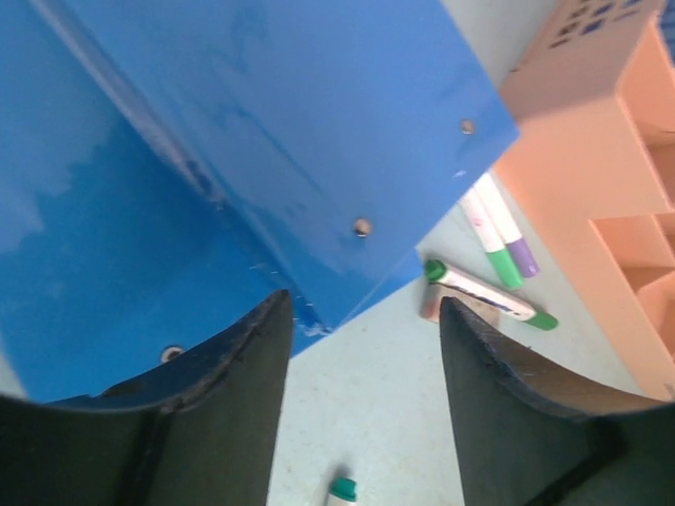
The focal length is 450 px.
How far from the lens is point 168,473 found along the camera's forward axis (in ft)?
0.20

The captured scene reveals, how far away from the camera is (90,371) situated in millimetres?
148

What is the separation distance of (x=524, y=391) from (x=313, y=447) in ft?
0.51

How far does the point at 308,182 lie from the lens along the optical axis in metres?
0.18

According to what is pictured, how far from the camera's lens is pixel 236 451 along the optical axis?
0.299ft

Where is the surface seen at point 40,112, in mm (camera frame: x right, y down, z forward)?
(-91, -43, 146)

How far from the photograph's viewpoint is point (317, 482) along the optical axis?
209mm

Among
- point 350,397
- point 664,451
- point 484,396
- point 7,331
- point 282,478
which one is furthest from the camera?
point 350,397

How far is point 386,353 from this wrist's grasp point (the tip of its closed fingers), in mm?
92

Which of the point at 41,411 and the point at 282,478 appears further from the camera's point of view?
the point at 282,478

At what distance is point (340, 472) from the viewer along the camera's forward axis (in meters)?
0.21

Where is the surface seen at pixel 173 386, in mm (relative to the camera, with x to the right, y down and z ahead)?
(-28, 23, 81)

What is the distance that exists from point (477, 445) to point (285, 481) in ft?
0.42

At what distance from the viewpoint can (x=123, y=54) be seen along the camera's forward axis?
0.15 metres

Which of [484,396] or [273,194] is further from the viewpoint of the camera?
[273,194]

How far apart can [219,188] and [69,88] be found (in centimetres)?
5.5

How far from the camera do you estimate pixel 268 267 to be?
170mm

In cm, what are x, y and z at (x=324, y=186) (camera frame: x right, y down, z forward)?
(-0.5, -2.6, 17.9)

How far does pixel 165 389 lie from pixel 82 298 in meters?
0.09

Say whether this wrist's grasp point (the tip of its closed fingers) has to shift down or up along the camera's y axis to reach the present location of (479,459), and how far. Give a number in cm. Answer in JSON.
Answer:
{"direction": "down", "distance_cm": 2.7}

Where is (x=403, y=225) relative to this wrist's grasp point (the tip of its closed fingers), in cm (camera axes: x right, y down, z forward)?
(2.0, -3.1, 4.7)

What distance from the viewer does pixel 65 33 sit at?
148mm

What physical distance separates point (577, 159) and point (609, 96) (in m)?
0.04

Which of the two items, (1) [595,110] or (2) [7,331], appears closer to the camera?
(2) [7,331]

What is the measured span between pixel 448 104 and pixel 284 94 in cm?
8.9

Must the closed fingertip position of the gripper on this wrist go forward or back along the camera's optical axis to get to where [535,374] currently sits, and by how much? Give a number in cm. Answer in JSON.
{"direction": "back", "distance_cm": 6.8}

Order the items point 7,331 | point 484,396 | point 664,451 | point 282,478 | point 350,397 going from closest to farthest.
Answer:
point 664,451 < point 484,396 < point 7,331 < point 282,478 < point 350,397
